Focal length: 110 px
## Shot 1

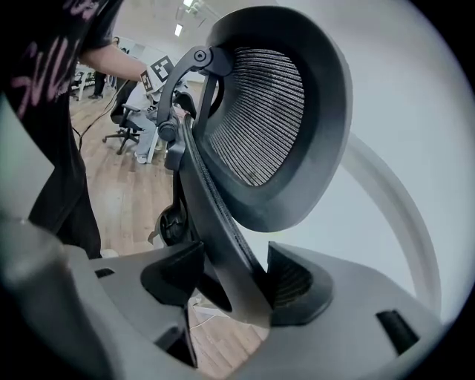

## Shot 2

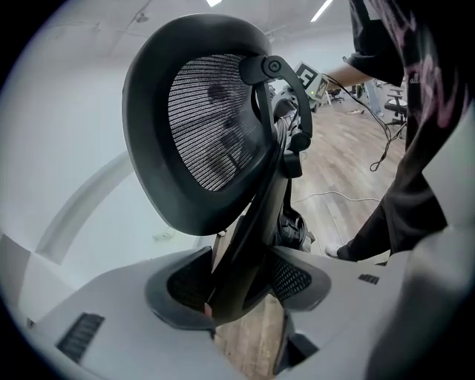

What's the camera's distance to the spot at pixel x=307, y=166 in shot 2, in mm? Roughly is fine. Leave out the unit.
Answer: 1486
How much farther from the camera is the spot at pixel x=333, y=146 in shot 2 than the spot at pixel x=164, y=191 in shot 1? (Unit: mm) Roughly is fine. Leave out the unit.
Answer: 261
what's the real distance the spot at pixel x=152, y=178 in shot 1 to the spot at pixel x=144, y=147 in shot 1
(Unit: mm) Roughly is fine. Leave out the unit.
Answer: 426
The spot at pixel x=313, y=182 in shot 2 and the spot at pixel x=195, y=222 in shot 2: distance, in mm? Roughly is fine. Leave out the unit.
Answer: 1496
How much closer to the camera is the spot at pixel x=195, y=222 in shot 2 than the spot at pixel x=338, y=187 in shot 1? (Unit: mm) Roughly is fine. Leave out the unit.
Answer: 561
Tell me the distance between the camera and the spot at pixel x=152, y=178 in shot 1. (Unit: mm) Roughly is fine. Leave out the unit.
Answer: 1164
